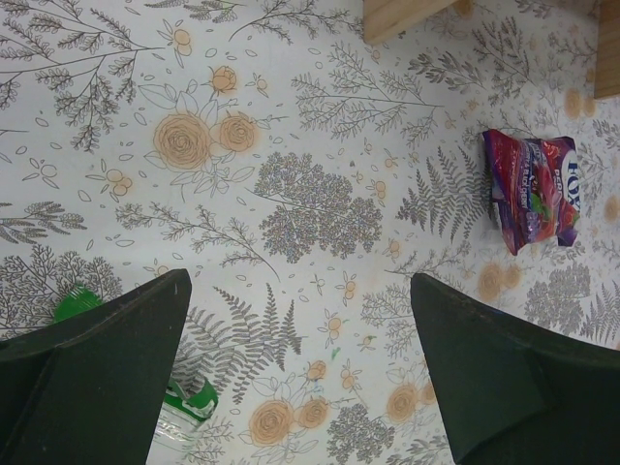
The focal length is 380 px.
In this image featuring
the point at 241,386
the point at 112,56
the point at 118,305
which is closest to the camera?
the point at 118,305

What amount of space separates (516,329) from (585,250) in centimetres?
56.2

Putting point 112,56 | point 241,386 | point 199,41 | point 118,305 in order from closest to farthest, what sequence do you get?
1. point 118,305
2. point 112,56
3. point 199,41
4. point 241,386

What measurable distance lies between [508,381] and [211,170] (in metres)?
0.241

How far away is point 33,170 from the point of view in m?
0.229

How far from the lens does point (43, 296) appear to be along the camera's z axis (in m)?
0.236

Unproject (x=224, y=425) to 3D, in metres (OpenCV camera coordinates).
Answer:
(-0.062, 0.151, 0.300)

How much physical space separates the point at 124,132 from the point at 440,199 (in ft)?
0.969

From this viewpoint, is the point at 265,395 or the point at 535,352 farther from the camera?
the point at 265,395

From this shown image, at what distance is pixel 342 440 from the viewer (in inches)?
14.02

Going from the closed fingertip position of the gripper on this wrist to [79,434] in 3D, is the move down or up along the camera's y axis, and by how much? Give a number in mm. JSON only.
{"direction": "down", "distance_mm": 23}

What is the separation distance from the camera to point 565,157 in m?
0.433

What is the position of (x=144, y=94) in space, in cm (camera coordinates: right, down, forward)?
(-10.6, -9.5, 25.4)

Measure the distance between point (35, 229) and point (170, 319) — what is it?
16.0 centimetres

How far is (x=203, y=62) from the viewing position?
0.270m

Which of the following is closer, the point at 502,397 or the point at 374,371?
the point at 502,397

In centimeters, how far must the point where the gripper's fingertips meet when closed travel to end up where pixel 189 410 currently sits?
16.4

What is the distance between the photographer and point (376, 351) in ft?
1.200

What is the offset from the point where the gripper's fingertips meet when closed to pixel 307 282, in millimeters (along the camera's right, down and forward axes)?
(6, 21, 175)

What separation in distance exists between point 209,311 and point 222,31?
0.206 meters

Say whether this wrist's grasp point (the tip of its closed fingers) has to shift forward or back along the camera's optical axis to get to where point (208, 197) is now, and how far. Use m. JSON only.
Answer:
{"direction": "forward", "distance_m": 0.130}

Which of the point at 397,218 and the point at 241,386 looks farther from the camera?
the point at 397,218

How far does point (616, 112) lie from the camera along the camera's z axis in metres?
0.537

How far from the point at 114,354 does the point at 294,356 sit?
0.809 feet

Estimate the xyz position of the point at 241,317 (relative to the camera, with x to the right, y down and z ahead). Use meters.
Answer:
(-0.048, 0.064, 0.299)

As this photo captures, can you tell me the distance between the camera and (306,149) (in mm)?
313

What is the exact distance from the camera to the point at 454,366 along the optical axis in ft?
0.352
